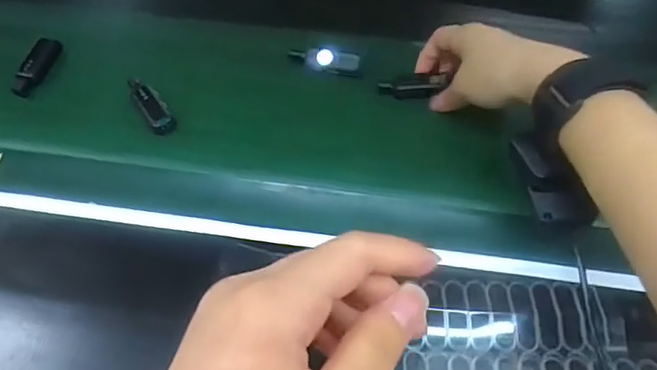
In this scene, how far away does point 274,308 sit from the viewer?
14.0 centimetres

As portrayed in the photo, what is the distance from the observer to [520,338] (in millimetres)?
302

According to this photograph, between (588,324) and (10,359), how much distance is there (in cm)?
34.3

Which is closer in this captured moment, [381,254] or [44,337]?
[381,254]

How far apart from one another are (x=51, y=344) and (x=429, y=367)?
0.23m

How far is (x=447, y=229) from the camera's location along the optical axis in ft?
1.09

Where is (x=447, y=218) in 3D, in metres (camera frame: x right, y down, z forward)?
(0.079, 0.022, 0.339)

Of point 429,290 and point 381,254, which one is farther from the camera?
point 429,290

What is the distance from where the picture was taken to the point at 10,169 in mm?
368

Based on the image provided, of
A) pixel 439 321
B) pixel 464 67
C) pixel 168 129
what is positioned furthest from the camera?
pixel 168 129

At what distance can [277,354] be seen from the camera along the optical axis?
13.3 centimetres

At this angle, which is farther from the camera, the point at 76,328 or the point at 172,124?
the point at 172,124

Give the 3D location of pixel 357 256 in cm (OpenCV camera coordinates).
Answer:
(0.9, 2.2, 15.9)

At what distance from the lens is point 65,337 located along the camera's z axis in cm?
31.3

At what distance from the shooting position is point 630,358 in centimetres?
29.5

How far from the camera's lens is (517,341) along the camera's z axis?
11.86 inches

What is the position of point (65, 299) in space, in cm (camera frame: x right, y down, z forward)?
(-16.8, 7.3, 32.3)

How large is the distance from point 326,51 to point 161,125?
0.14 m

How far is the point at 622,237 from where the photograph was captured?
0.801 feet

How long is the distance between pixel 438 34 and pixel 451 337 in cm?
21.8

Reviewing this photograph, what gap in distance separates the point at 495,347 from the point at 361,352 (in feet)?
0.60

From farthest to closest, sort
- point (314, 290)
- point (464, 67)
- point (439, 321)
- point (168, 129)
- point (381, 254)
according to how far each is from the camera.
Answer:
point (168, 129)
point (464, 67)
point (439, 321)
point (381, 254)
point (314, 290)

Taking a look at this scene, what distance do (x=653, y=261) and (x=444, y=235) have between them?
121 mm
